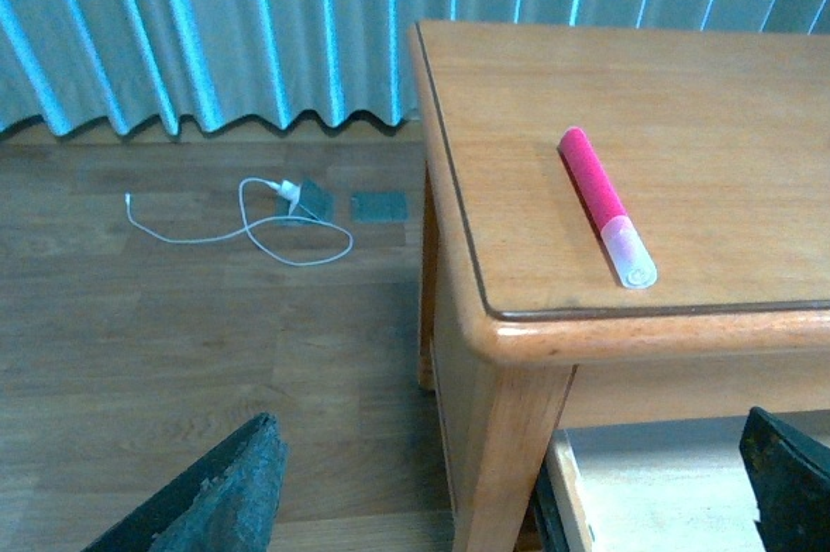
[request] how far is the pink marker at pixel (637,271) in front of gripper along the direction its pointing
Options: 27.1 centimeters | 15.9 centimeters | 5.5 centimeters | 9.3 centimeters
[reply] 15.9 centimeters
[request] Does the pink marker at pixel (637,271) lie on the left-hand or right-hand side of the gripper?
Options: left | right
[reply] right
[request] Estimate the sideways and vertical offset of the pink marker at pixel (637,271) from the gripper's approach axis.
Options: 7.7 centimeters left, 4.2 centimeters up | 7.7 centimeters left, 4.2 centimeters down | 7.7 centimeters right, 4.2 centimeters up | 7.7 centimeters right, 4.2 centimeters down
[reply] 7.7 centimeters right, 4.2 centimeters down
